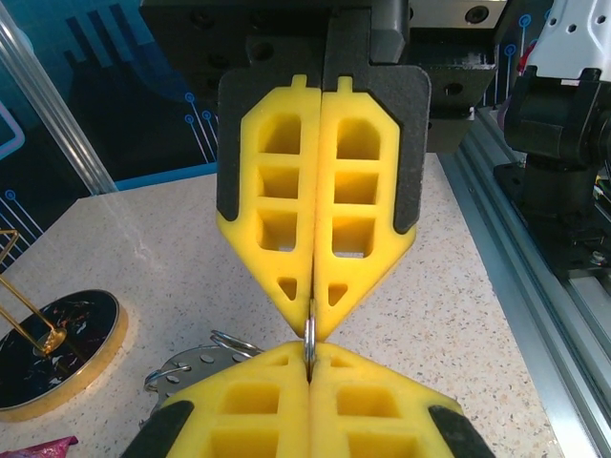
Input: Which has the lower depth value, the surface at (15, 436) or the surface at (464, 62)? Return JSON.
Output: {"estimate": "surface at (464, 62)"}
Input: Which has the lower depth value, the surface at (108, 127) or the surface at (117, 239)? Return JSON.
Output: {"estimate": "surface at (117, 239)"}
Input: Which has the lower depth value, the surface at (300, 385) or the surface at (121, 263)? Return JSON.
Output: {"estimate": "surface at (300, 385)"}
